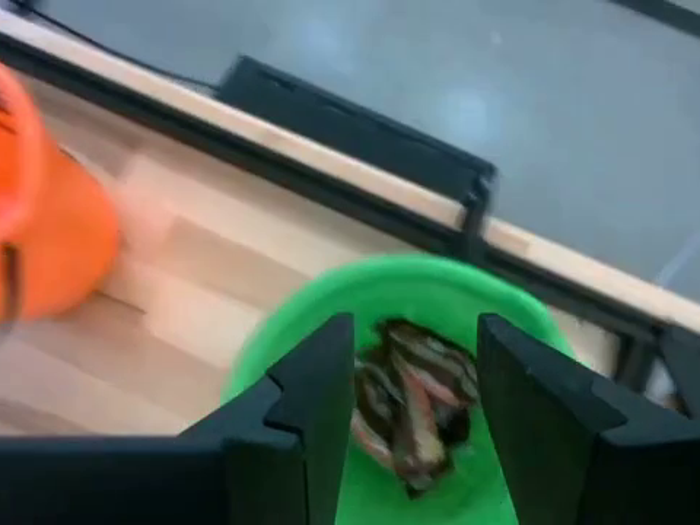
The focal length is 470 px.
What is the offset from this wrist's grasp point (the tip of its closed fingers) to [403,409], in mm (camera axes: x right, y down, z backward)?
(16, 73, -185)

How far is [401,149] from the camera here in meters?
0.72

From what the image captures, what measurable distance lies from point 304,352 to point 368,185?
278mm

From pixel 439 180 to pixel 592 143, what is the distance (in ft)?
2.44

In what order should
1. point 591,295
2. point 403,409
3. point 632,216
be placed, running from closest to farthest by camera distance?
point 403,409 < point 591,295 < point 632,216

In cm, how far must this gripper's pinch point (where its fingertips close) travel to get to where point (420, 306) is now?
14.7

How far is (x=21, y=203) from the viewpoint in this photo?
233 mm

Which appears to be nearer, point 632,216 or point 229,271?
point 229,271

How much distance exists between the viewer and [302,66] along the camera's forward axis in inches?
51.47

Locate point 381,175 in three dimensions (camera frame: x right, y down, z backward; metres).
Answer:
(0.024, -0.066, -0.360)

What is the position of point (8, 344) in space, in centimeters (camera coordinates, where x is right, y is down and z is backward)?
(-24.9, 6.0, -36.2)

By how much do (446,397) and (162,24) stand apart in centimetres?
143.4

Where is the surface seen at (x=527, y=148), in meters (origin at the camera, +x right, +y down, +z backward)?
(0.468, -0.302, -1.221)

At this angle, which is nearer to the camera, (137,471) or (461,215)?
(137,471)

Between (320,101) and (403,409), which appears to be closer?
(403,409)

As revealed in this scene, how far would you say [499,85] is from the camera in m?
1.26

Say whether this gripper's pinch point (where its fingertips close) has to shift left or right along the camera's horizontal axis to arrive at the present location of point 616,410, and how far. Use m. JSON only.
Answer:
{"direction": "right", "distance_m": 0.019}

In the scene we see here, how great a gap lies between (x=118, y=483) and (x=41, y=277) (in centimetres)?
28.2

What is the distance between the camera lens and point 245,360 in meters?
0.21

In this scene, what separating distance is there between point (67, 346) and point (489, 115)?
115.2 cm

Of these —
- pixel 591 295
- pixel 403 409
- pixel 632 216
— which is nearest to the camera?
pixel 403 409

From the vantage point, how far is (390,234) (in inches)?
13.92

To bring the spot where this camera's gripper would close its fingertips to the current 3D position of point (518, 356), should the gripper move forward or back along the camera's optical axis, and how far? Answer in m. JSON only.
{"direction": "back", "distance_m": 0.026}

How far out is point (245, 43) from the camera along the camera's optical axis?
4.370ft

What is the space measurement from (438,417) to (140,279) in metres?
0.24

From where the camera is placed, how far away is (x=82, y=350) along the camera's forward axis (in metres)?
0.36

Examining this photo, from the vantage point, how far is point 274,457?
47 millimetres
